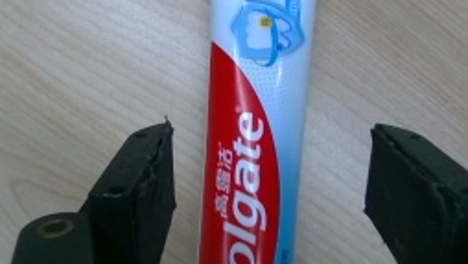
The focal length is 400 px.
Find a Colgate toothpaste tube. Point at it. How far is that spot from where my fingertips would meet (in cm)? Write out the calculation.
Where the fingertips would meet: at (268, 150), depth ≈ 11.2 cm
Colgate toothpaste tube: at (253, 146), depth ≈ 15.1 cm
Forward = object depth − fingertip depth = 15.1 − 11.2 = 3.9 cm
Right of the fingertips ≈ -0.3 cm
Down from the fingertips ≈ 0.1 cm
Straight-line distance = √(forward² + right² + down²) = √(3.9² + (-0.3)² + 0.1²) = 3.9 cm
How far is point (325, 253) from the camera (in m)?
0.18
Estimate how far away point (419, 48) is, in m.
0.19
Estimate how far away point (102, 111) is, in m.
0.18
